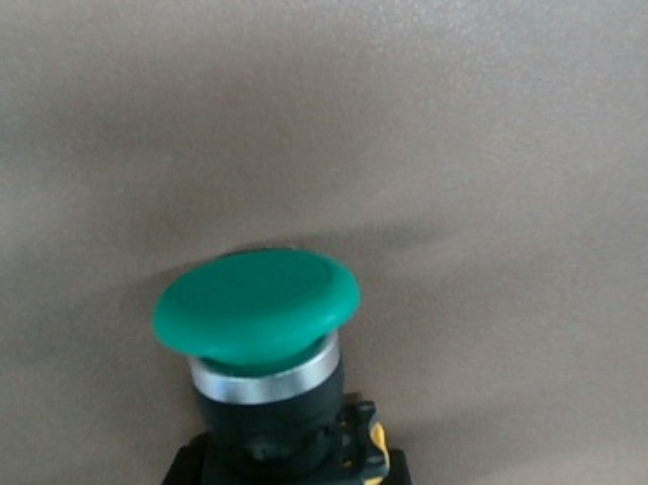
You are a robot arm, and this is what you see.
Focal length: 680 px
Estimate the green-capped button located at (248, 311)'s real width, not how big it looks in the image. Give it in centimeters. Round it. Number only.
4
